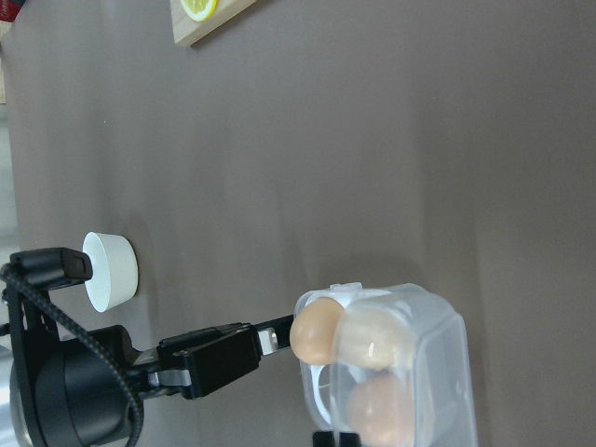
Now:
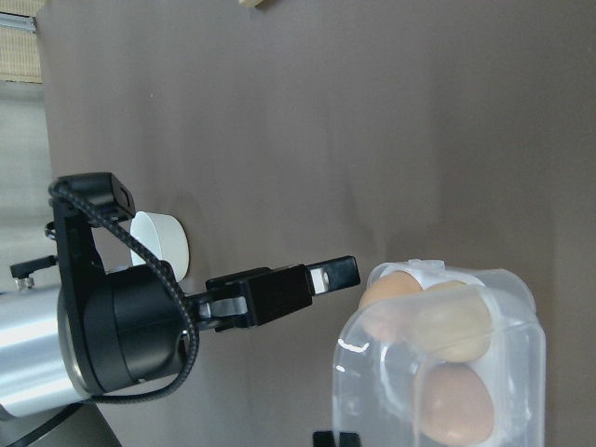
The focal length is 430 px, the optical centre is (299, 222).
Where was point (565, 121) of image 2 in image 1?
[425, 160]
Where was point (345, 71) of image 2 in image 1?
[263, 109]
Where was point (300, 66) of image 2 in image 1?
[228, 102]
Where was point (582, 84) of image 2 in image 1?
[435, 129]
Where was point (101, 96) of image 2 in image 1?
[59, 120]
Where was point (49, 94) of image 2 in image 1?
[12, 116]
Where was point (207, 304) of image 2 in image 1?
moved
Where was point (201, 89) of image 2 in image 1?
[148, 119]
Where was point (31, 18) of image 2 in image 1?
out of view
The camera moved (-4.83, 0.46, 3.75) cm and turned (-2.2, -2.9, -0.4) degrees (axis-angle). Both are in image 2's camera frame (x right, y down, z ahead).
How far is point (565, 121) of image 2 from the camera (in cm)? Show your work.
In image 1: (425, 160)
Lens distortion: small
Without the rotation = (425, 160) rotated by (2.2, 2.9, 0.4) degrees = (450, 143)
Disparity in x = 450 - 565 = -115 px
Pixels from centre = 450 - 299 = 151 px
Depth = (focal length × move right - pixels from centre × move ahead) / disparity = (430 × (-4.83) - 151 × 3.75) / (-115) = (-2076.9 - 566.25) / (-115) = -2643.15 / (-115) = 23.0 cm
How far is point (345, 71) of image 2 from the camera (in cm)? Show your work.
In image 1: (263, 109)
Lens distortion: small
Without the rotation = (263, 109) rotated by (2.2, 2.9, 0.4) degrees = (285, 91)
Disparity in x = 285 - 345 = -60 px
Pixels from centre = 285 - 299 = -14 px
Depth = (focal length × move right - pixels from centre × move ahead) / disparity = (430 × (-4.83) - (-14) × 3.75) / (-60) = (-2076.9 - (-52.5)) / (-60) = -2024.4 / (-60) = 33.7 cm
